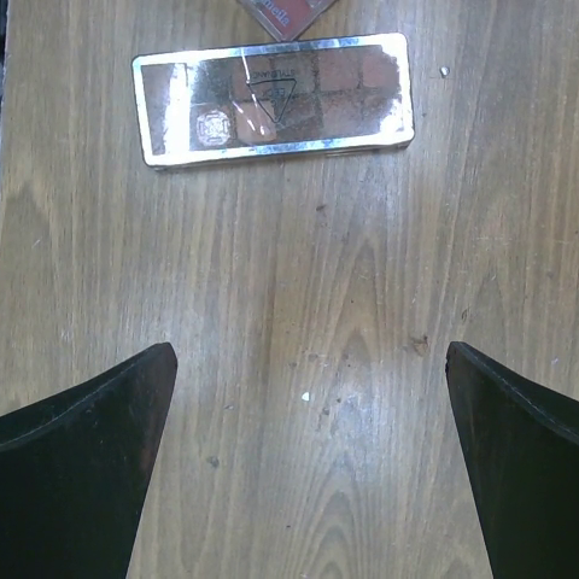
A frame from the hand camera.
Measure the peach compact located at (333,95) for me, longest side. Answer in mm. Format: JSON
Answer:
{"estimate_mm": 130}
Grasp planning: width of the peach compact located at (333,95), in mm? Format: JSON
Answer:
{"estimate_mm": 50}
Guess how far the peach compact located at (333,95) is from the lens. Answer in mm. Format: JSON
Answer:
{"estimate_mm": 226}
